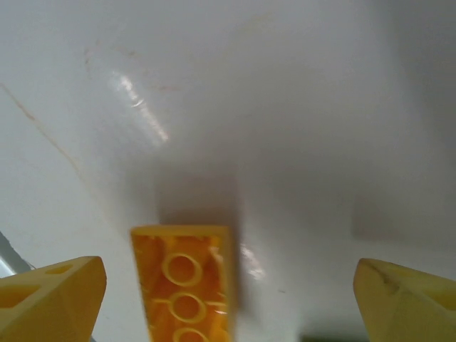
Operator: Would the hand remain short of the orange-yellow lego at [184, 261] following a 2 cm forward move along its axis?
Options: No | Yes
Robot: No
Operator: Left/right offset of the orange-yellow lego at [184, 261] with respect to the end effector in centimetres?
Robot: 1.7 cm to the left
